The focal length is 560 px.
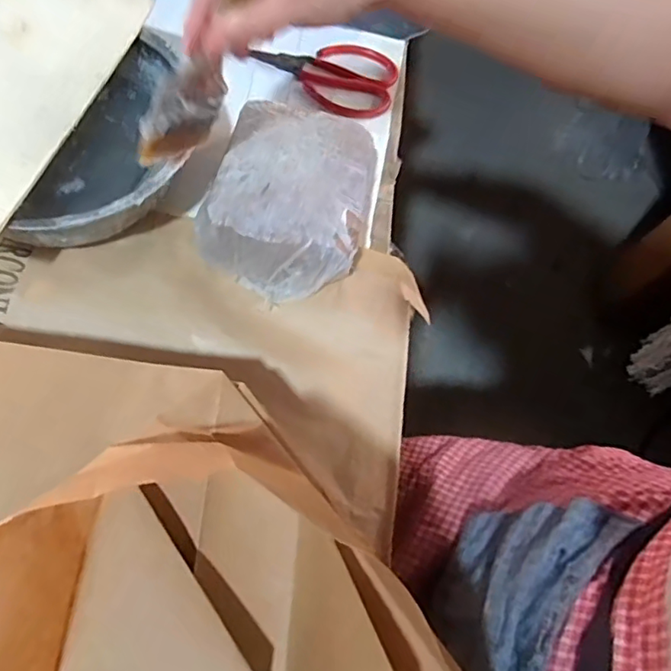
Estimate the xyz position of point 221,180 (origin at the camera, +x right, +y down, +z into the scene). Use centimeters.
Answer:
(-8.7, -11.8, 40.7)

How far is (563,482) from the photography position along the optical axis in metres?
0.453

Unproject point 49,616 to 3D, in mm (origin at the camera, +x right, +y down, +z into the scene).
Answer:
(-120, 116, 230)

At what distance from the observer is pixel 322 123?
0.454 m

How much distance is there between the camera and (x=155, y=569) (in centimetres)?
25.6

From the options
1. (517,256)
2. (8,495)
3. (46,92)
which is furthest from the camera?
(517,256)

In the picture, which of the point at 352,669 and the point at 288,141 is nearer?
the point at 352,669

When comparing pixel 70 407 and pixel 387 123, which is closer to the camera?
pixel 70 407

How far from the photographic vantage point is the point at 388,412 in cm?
41.8

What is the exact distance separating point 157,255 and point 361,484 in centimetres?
22.4

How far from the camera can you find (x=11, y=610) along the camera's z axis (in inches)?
8.23

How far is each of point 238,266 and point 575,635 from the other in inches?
11.74

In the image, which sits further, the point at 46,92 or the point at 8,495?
the point at 46,92

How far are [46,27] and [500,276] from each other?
3.724ft

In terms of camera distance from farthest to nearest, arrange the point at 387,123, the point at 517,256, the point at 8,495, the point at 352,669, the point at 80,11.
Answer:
the point at 517,256 → the point at 387,123 → the point at 80,11 → the point at 8,495 → the point at 352,669

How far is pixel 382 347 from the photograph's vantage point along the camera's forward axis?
1.436ft

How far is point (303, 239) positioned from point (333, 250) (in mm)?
23

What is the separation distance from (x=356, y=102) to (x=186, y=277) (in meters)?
0.263

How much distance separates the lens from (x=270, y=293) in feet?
1.437

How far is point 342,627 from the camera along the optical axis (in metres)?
0.248

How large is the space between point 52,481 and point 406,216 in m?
1.195

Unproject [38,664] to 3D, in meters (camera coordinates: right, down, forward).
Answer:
(-0.120, 0.130, 0.222)

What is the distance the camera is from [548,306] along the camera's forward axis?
1345 mm
